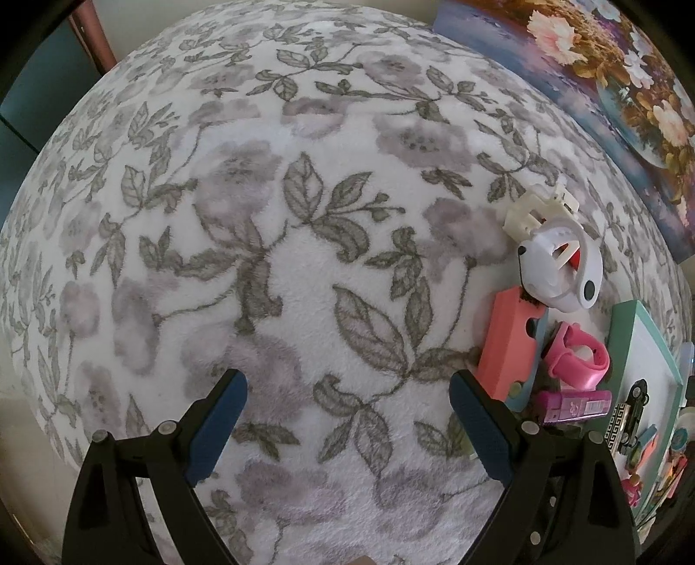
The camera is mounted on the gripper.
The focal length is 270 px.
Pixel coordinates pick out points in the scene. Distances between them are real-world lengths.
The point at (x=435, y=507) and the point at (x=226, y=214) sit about 9.1 in from each other.
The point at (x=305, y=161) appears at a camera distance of 6.2 in.
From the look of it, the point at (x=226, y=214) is 5.9 in from the camera.
